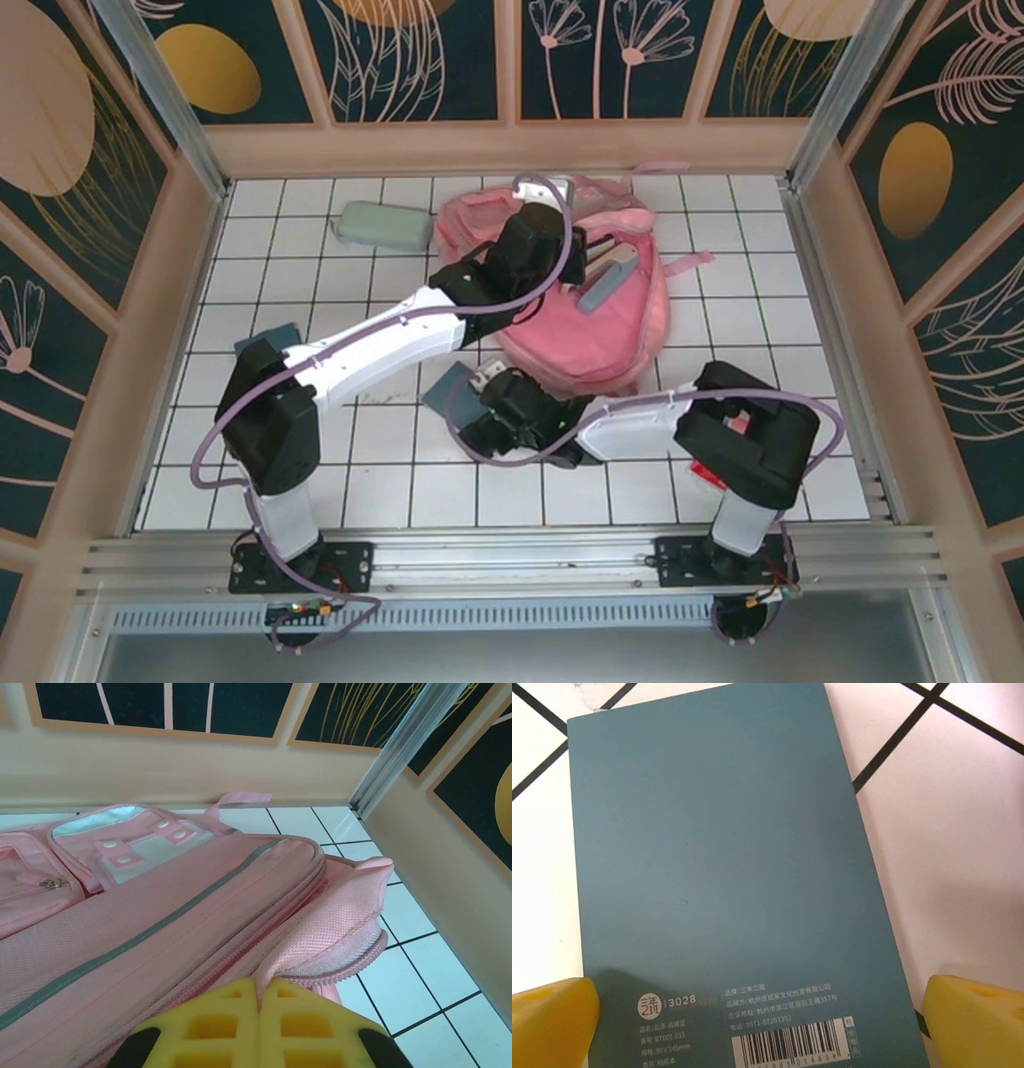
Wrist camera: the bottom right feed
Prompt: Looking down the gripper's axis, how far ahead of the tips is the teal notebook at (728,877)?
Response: ~0.026 m

